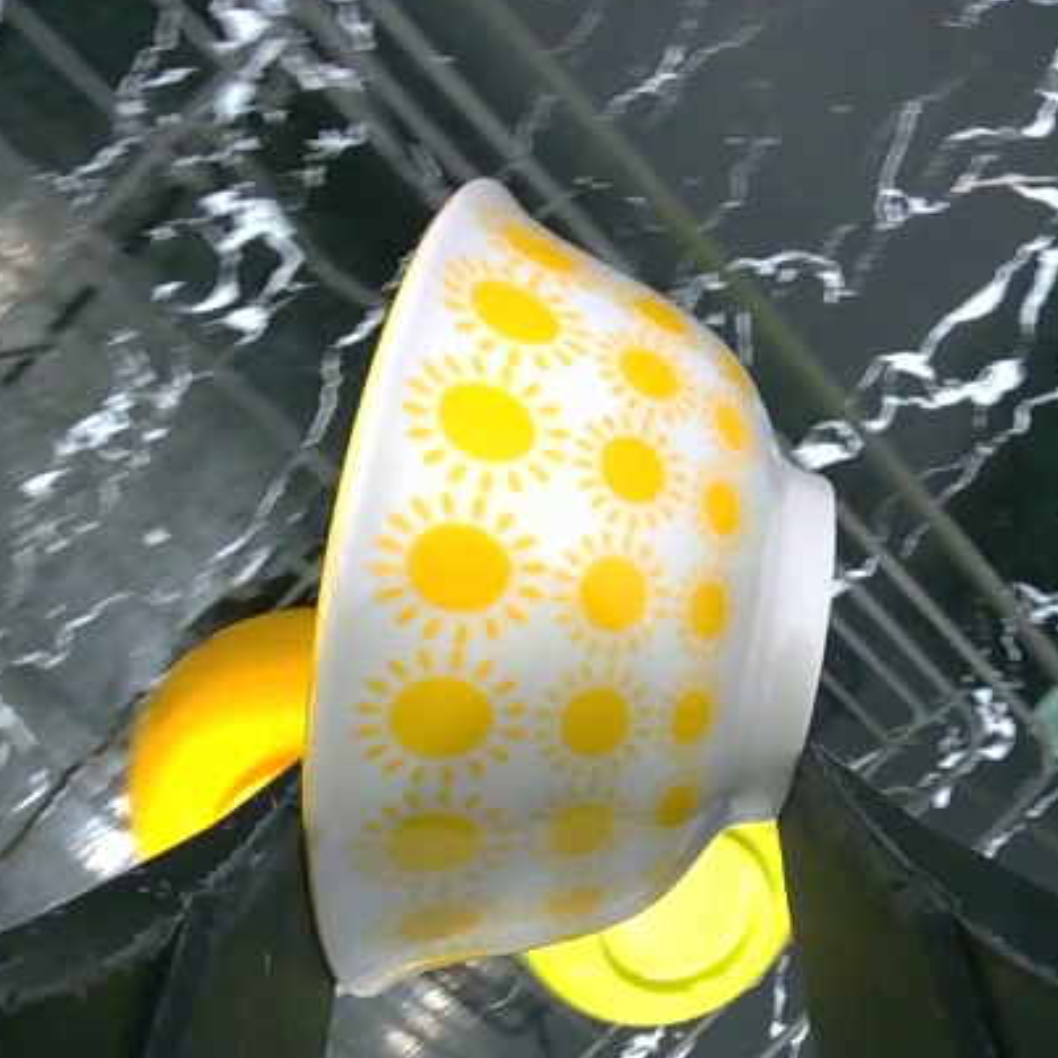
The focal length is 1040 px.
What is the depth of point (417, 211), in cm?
31.6
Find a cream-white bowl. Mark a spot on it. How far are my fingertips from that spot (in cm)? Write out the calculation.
Where the fingertips would meet: at (569, 764), depth: about 14.9 cm
Cream-white bowl: at (548, 593), depth: about 10.8 cm
Ahead = object depth - fingertip depth = 10.8 - 14.9 = -4.1 cm
Right of the fingertips: about -0.2 cm
Down from the fingertips: about -2.3 cm
Straight-line distance = sqrt(ahead^2 + right^2 + down^2) = sqrt((-4.1)^2 + (-0.2)^2 + (-2.3)^2) = 4.7 cm
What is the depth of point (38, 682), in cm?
32.9
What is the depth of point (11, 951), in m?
0.077
